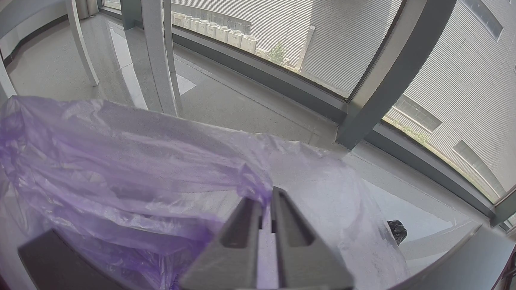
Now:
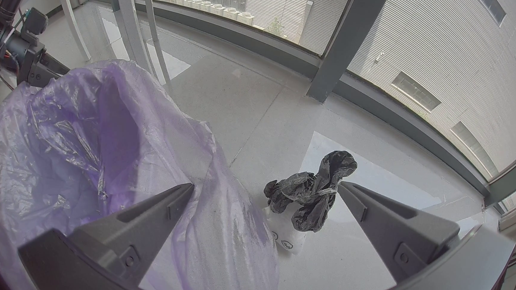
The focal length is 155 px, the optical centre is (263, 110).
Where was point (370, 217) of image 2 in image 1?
on the gripper
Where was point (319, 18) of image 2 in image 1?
[348, 61]
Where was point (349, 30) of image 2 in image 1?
[389, 85]
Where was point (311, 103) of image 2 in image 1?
[342, 151]
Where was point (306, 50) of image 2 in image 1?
[331, 93]
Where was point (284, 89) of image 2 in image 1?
[314, 137]
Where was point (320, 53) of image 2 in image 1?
[346, 96]
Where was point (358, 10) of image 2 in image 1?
[401, 67]
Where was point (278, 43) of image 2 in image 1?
[304, 83]
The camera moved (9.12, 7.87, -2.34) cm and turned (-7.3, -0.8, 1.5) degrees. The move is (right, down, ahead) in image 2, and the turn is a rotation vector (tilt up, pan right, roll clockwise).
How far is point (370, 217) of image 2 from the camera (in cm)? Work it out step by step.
Same point in image 1: it moves with the camera, so can't triangulate
Depth by eye ≈ 5.8 cm
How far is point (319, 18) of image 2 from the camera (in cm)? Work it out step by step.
Same point in image 1: (348, 61)
Lens distortion: too large to triangulate
Depth by eye ≈ 44.4 cm
